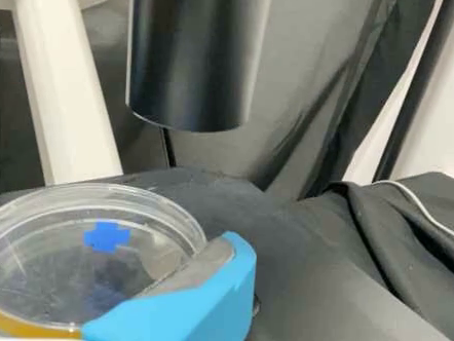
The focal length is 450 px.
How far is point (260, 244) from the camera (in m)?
0.234
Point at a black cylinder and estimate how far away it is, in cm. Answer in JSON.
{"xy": [199, 6], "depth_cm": 13.2}
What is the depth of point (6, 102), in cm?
74.7
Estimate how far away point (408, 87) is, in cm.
78.2
